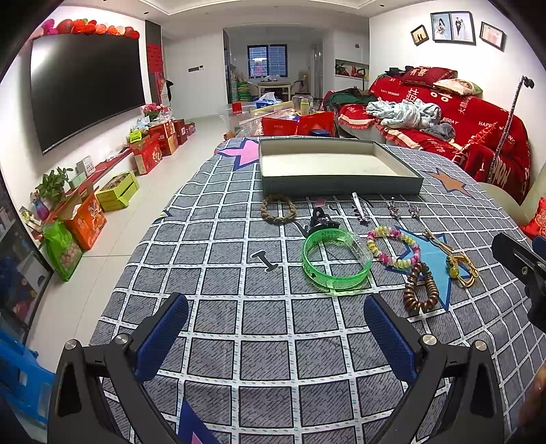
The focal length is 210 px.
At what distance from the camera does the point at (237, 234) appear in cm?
Around 25.2 centimeters.
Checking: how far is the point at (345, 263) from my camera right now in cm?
It's roughly 21.2 centimeters from the lens.
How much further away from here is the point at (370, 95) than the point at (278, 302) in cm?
By about 216.4 centimeters.
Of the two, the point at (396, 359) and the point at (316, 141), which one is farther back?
The point at (316, 141), it's more distant.
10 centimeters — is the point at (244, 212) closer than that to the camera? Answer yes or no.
no
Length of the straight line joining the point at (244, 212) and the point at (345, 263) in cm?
I'd say 14.8 centimeters.
